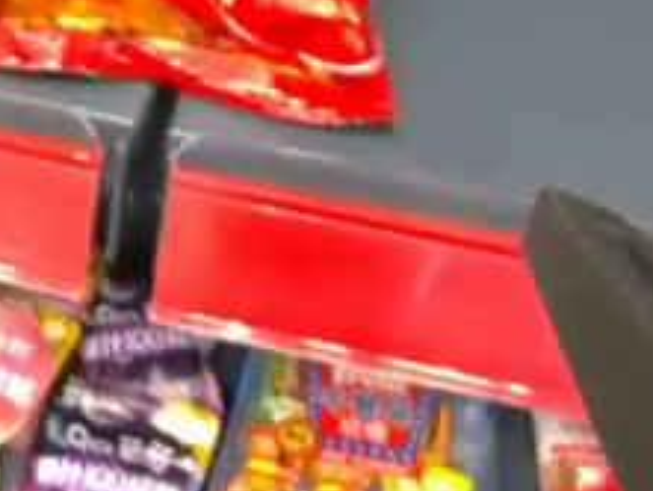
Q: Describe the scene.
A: The view looks like a close-up of a store shelf with a red strip along its front edge. A red and orange packet lies on the grey surface at the top left, and more colourful packets are below the strip. A dark object in front of the strip at the left meets a purple and black packet, and another dark grey object enters from the right.
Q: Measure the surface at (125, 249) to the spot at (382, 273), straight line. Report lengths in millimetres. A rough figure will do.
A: 61 millimeters
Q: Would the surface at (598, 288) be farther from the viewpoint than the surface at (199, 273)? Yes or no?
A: no
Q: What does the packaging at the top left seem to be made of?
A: It seems to be made of shiny, flexible plastic or foil.
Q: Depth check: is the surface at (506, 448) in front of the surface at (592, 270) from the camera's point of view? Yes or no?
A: no
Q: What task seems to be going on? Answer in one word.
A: Stocking
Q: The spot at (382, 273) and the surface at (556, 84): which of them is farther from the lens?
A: the surface at (556, 84)
